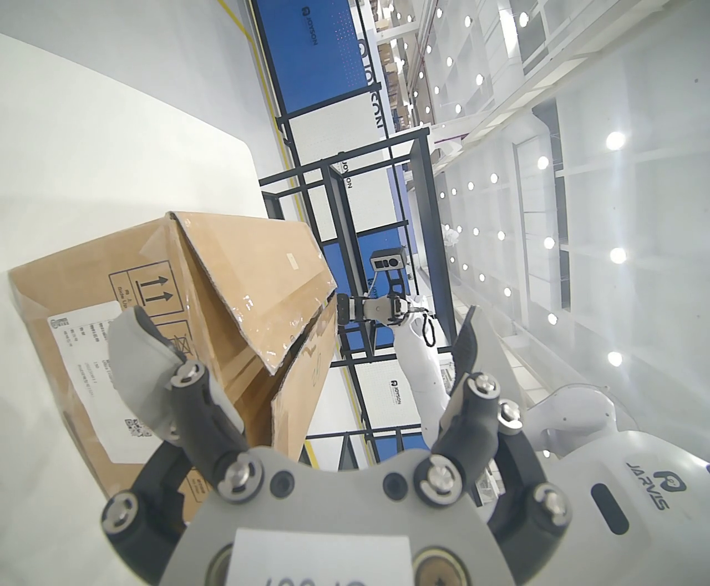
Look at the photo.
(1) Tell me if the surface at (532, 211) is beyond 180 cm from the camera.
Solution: yes
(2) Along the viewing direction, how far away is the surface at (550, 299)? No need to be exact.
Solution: 472 cm
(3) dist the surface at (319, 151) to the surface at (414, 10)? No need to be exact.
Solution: 326 cm
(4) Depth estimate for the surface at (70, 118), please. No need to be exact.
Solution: 24 cm
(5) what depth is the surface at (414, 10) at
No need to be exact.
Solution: 381 cm
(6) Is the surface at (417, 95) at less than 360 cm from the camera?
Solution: no
